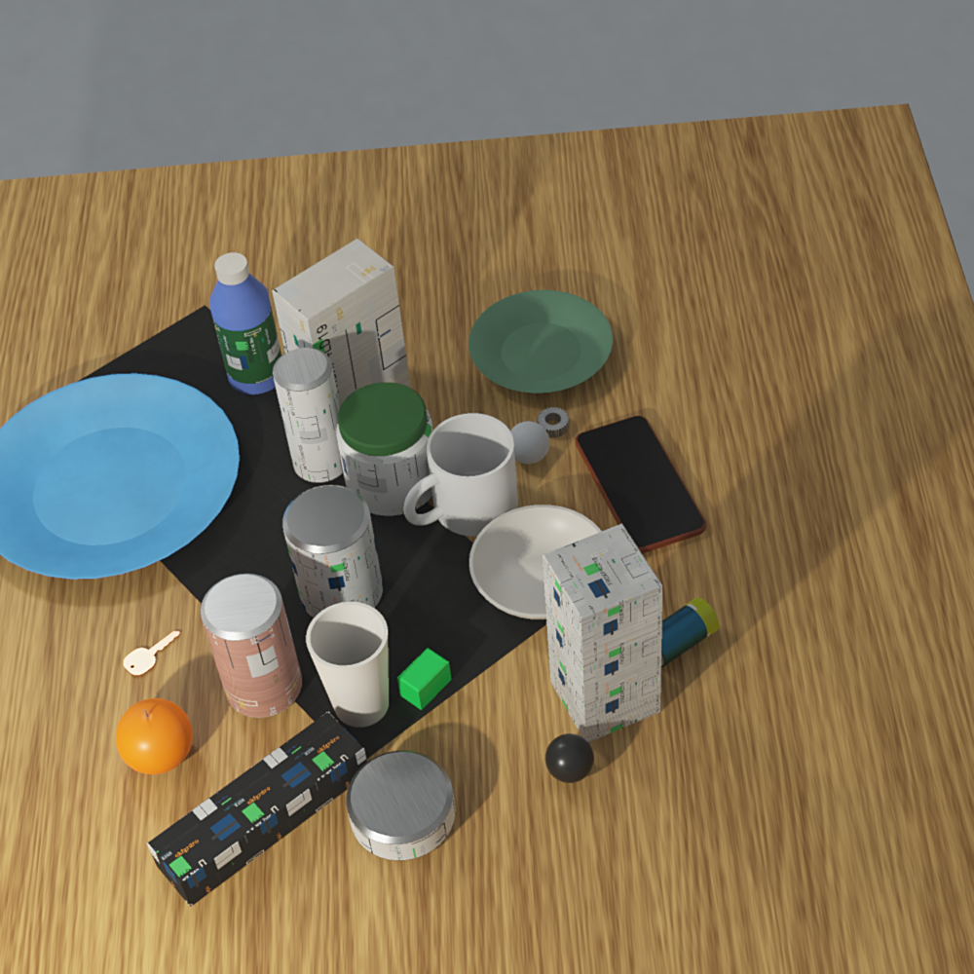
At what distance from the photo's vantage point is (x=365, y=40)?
3464 millimetres

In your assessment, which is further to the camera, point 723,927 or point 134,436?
point 134,436

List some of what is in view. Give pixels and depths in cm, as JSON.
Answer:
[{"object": "block", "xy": [424, 678], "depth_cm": 149.8}]

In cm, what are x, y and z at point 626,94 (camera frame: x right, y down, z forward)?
(25.8, -72.2, 330.6)

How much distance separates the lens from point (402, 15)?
11.514 ft

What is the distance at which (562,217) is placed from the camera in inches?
74.79

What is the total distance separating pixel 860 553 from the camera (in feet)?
5.215

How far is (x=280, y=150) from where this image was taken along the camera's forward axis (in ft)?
10.717

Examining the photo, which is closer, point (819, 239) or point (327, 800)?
point (327, 800)

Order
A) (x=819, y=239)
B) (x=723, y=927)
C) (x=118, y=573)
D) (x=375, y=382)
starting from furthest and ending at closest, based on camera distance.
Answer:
(x=819, y=239) > (x=375, y=382) > (x=118, y=573) > (x=723, y=927)

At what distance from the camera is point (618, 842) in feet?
4.665

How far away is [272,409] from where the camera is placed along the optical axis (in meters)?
1.747

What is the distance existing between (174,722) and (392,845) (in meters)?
0.209

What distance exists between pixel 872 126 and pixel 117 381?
0.861 metres

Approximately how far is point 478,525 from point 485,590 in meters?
0.079

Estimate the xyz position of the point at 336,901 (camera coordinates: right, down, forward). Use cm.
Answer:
(-11.8, 32.4, 140.4)

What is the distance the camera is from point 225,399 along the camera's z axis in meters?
1.760

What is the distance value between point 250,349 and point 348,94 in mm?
1751
